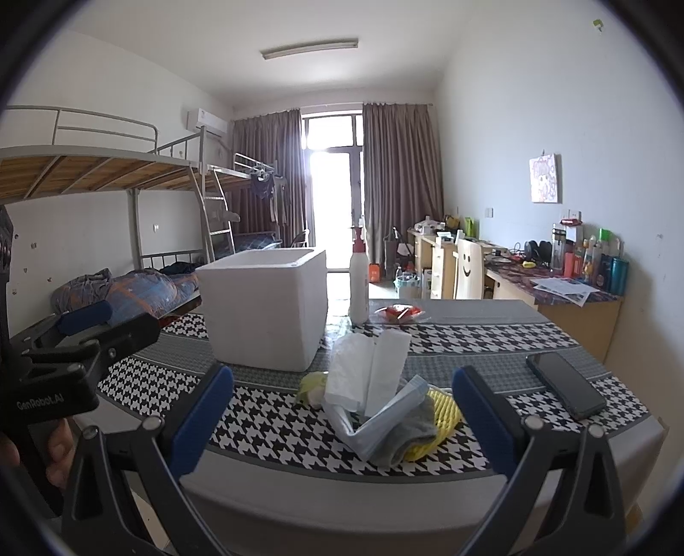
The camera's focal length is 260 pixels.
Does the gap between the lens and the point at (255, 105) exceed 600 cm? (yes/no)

no

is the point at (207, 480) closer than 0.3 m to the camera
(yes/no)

yes

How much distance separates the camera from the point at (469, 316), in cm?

54.9 cm from the camera.

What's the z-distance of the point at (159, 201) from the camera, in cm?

I'd say 234.1 cm.

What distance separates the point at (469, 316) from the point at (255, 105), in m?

roughly 4.615 m

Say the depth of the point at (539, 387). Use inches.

I'd estimate 11.0 in.

